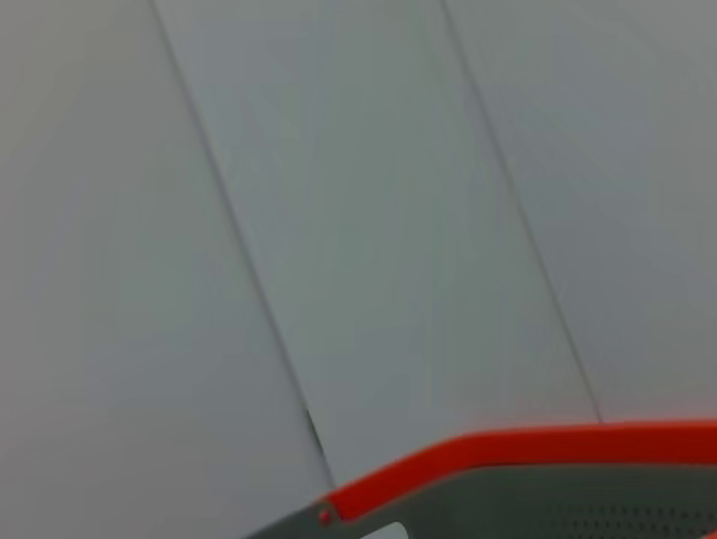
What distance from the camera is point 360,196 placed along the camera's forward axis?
79.8 centimetres

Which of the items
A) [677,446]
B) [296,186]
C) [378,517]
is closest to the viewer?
[677,446]

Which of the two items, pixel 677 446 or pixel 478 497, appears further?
pixel 478 497

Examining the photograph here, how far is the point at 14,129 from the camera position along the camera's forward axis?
88.7 cm

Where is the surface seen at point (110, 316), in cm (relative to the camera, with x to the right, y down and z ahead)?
(-22.1, 4.2, 90.1)

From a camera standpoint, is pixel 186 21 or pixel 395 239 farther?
pixel 186 21

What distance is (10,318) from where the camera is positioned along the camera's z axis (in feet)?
2.838

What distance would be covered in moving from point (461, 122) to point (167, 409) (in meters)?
0.401

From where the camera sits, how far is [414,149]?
73.1cm

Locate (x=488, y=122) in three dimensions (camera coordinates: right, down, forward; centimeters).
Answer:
(8.3, -9.4, 66.3)

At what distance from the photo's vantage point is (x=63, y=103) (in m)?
0.908

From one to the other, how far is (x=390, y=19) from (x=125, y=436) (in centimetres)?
43.4

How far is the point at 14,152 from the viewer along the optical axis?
88.4cm

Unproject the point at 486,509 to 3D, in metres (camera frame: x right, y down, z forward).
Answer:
(0.092, 0.173, 0.745)

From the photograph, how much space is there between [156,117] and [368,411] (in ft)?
1.099

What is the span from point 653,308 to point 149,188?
0.503 meters

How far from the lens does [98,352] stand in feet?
2.929

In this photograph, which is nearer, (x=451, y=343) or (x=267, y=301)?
(x=451, y=343)

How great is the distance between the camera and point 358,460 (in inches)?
36.14

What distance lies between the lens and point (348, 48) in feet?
2.476

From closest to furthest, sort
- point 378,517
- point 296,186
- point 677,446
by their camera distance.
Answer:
point 677,446
point 378,517
point 296,186

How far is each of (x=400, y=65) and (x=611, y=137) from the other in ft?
0.612

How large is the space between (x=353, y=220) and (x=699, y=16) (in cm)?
35.5
